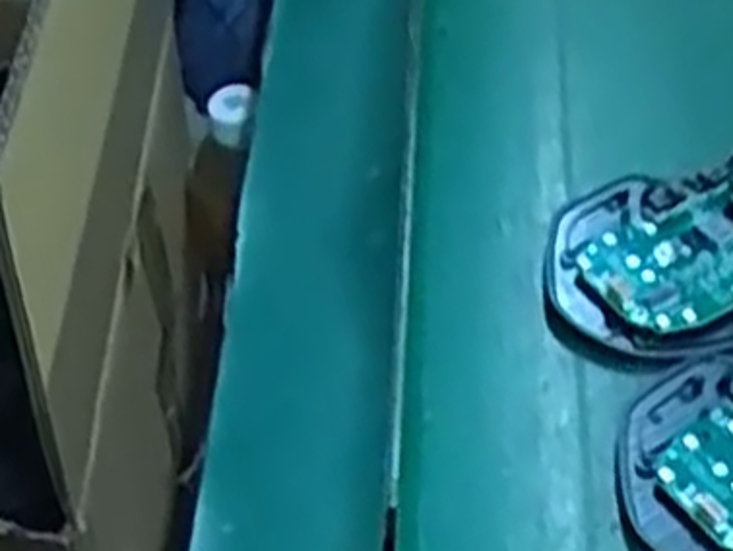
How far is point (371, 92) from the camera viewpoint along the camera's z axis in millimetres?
481

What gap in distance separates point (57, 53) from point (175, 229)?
0.283 meters

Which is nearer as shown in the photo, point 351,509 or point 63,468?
point 351,509

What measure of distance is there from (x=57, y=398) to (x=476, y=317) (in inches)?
5.97

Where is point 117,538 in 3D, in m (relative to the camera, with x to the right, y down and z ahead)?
(-0.106, 0.111, 0.581)

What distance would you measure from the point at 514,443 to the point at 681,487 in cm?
4.7

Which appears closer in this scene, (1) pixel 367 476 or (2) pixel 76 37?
(1) pixel 367 476

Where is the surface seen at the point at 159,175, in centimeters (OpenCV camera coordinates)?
(-10.4, -5.0, 69.8)

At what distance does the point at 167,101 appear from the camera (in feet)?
2.284

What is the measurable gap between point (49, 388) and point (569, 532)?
18.7 cm

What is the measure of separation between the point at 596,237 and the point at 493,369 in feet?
0.195

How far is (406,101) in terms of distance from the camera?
0.486m

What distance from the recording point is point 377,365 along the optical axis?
15.67 inches

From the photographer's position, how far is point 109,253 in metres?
0.578

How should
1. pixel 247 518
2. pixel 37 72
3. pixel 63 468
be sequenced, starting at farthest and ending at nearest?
pixel 63 468 > pixel 37 72 > pixel 247 518

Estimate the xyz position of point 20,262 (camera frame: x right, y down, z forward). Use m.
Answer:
(-0.105, -0.004, 0.420)

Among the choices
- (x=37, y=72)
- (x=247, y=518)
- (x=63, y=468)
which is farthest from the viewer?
(x=63, y=468)

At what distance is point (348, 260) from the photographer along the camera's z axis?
423mm

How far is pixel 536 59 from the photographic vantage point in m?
0.516

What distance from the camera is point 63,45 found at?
46.2 cm

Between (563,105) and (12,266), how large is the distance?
0.670 feet

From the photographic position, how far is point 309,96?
46.9 cm

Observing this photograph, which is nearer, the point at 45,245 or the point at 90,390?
the point at 45,245
